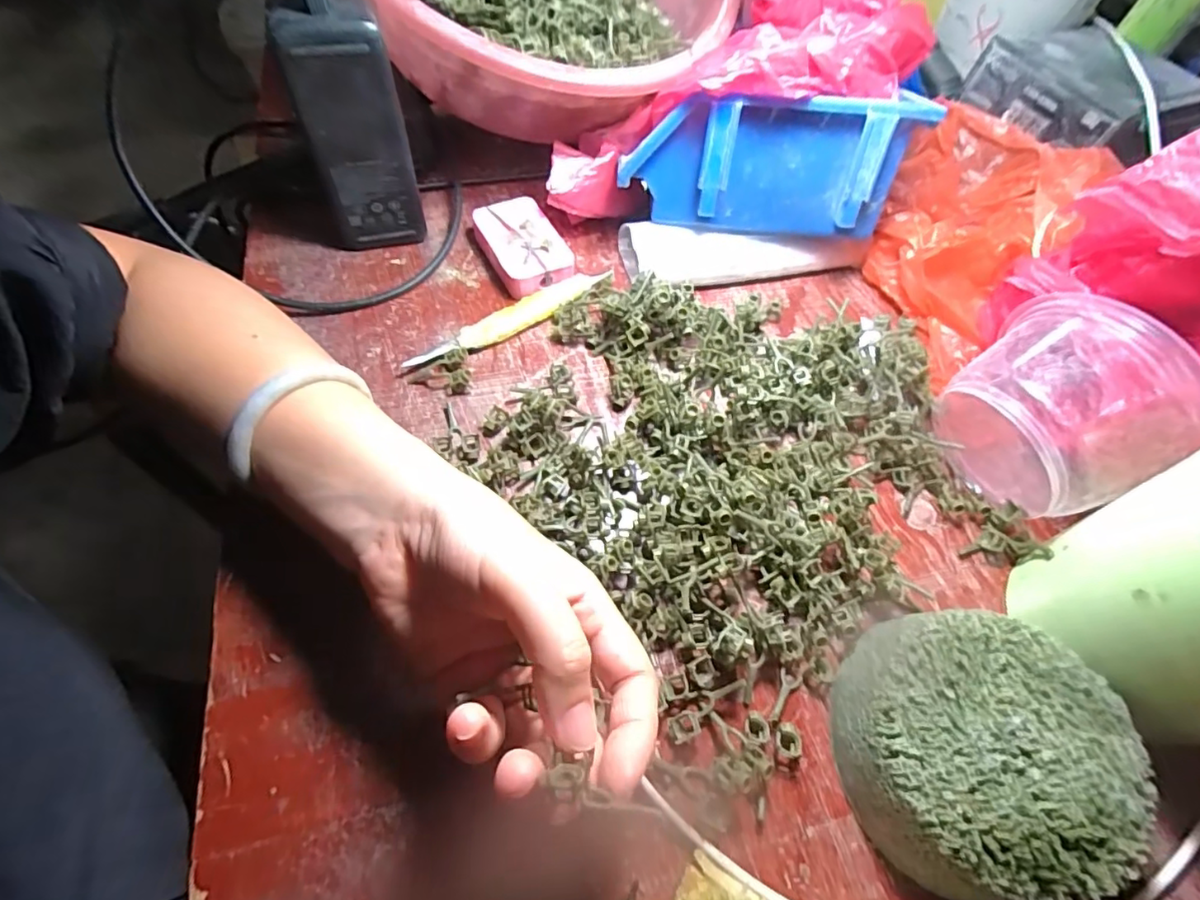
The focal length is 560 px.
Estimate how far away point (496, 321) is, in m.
0.341
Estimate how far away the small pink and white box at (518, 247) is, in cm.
37.1
